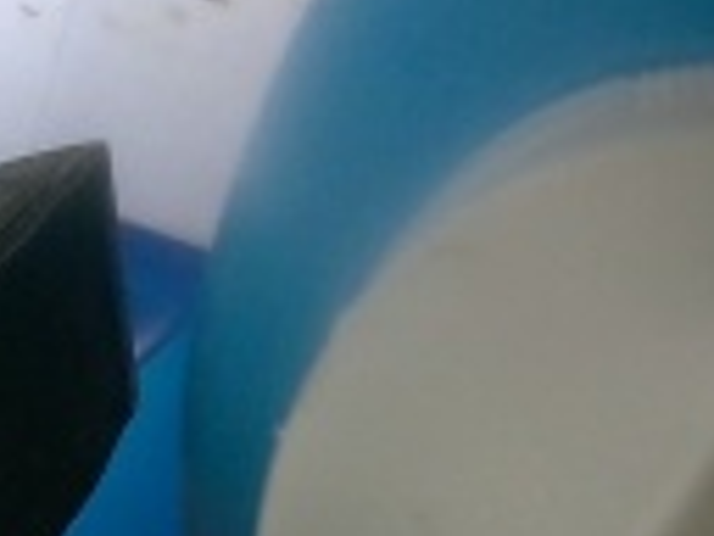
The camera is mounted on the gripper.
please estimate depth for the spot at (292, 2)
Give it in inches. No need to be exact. 14 inches
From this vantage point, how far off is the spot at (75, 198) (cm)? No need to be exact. 12 centimeters
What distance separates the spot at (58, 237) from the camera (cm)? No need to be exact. 11 centimeters
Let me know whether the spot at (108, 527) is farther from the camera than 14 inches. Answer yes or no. No
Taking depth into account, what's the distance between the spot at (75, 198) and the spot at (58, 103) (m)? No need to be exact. 0.28 meters
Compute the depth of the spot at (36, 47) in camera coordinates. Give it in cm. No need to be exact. 38 centimeters
